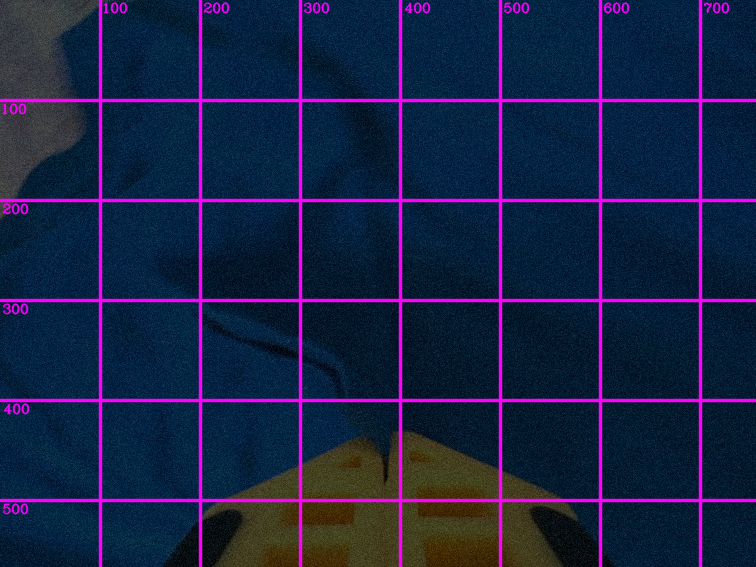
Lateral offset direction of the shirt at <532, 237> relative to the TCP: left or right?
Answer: right
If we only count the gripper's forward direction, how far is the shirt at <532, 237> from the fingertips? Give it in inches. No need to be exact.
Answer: 2 inches
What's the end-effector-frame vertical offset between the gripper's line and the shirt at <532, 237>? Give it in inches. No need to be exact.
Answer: up: 1 inch
